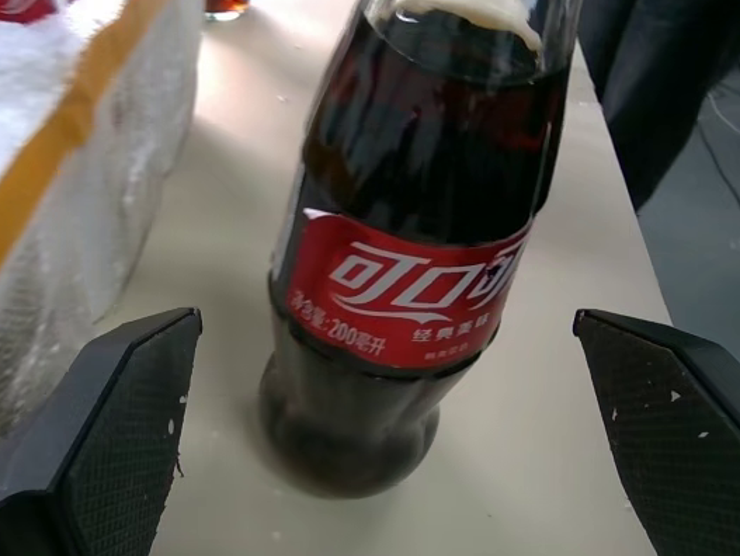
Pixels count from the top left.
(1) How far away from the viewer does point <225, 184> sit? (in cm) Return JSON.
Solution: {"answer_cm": 24.7}
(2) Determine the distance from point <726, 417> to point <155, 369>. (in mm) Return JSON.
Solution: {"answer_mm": 75}
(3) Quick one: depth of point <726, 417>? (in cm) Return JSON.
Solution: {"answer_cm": 6.7}
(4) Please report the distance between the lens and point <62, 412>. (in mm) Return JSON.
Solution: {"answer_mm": 62}
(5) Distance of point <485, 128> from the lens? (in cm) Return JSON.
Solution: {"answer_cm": 8.7}
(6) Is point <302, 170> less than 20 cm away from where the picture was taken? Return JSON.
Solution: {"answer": true}
